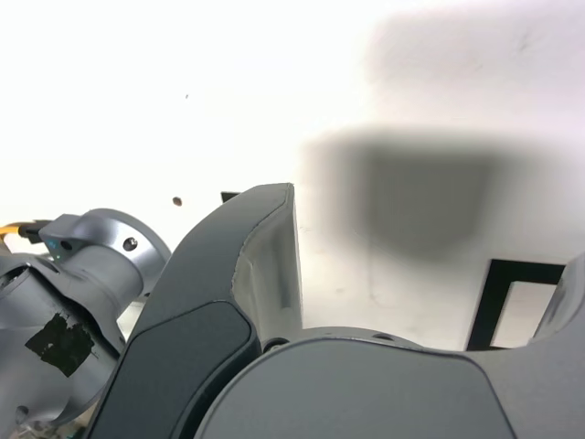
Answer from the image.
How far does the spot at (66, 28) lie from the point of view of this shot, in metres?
0.229m
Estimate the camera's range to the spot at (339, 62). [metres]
0.196m
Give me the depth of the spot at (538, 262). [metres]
0.231m
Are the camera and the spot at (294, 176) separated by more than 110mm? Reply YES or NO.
YES
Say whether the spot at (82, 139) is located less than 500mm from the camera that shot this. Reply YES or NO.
YES
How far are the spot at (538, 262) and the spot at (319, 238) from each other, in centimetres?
14.6cm
